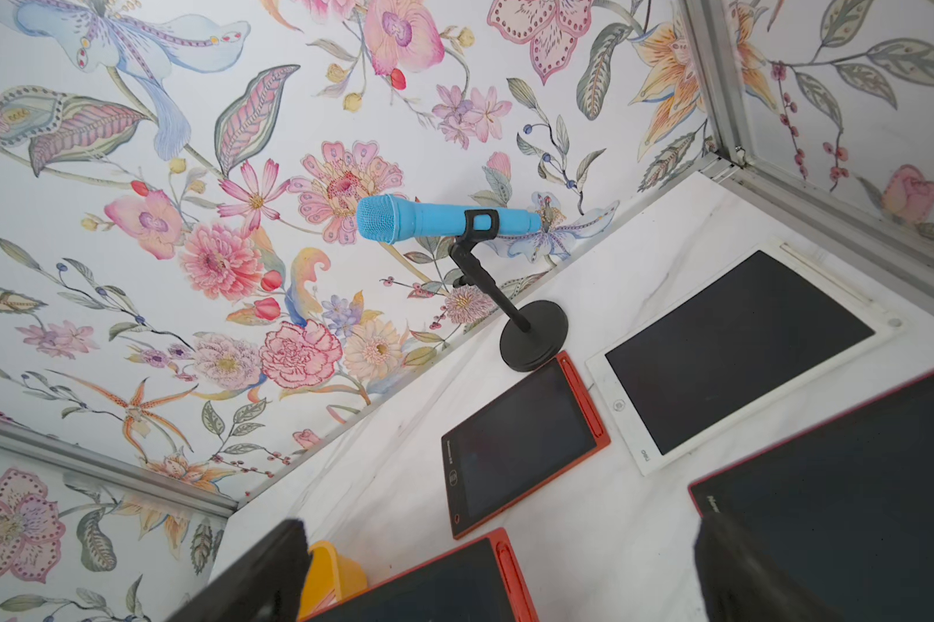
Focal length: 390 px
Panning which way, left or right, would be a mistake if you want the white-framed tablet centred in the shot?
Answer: left
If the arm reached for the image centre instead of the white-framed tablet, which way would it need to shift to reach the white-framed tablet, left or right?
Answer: right
